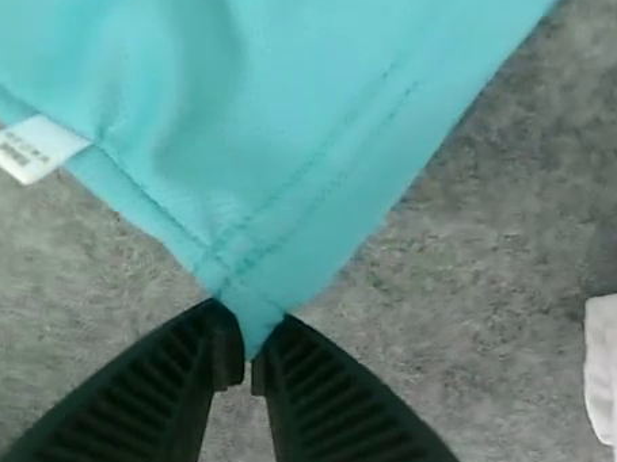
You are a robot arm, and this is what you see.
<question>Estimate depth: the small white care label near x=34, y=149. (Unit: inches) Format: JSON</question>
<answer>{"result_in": 5.6}</answer>
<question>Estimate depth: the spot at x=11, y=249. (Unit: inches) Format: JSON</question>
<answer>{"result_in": 7.0}</answer>
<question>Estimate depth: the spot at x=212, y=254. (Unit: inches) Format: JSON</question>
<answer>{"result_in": 5.6}</answer>
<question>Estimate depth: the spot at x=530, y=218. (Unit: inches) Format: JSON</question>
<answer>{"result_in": 6.4}</answer>
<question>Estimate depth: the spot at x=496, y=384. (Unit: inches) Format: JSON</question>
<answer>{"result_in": 7.5}</answer>
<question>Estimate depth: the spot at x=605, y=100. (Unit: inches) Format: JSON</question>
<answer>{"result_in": 5.7}</answer>
